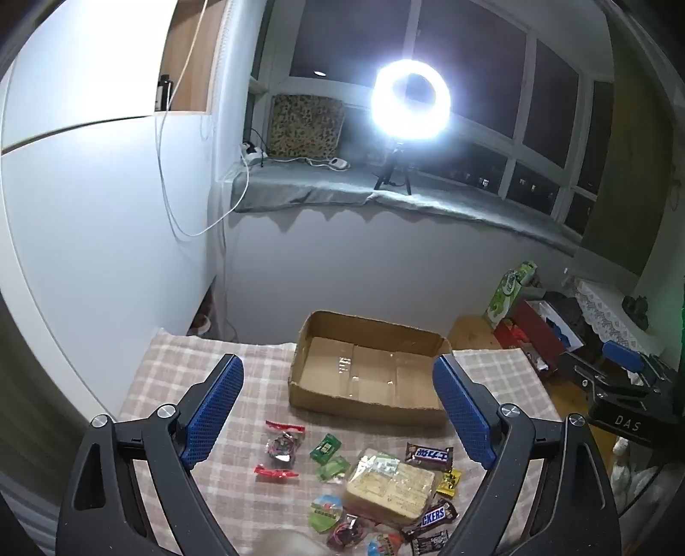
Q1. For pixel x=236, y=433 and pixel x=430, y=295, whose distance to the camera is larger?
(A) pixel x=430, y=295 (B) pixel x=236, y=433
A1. (A) pixel x=430, y=295

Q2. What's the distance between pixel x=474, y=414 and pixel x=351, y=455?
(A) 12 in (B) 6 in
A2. (A) 12 in

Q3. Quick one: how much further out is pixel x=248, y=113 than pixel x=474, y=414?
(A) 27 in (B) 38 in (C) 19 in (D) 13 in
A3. (B) 38 in

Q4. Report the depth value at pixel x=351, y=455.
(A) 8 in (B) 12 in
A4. (B) 12 in

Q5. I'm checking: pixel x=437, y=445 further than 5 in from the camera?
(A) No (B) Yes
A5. (B) Yes

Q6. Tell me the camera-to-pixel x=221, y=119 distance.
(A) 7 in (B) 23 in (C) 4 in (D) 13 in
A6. (B) 23 in

